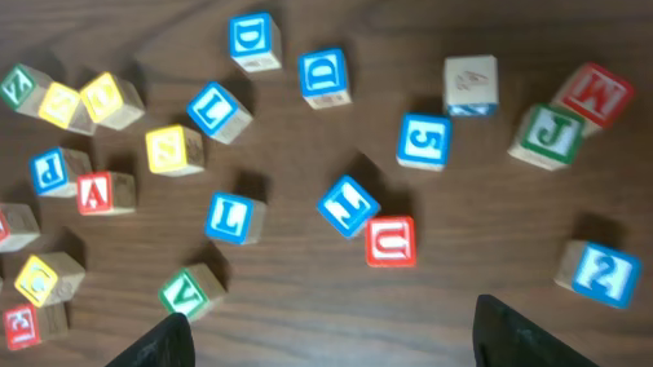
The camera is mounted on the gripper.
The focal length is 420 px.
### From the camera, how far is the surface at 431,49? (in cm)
Maybe 30.3 cm.

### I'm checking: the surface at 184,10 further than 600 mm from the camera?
No.

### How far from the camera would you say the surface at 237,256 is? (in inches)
That's 12.4 in.

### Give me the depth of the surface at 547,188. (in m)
Roughly 0.279 m from the viewpoint.

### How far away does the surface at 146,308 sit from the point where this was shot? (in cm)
I'd estimate 32.6 cm.

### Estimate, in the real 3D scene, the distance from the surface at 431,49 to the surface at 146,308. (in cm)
I get 29.2 cm.

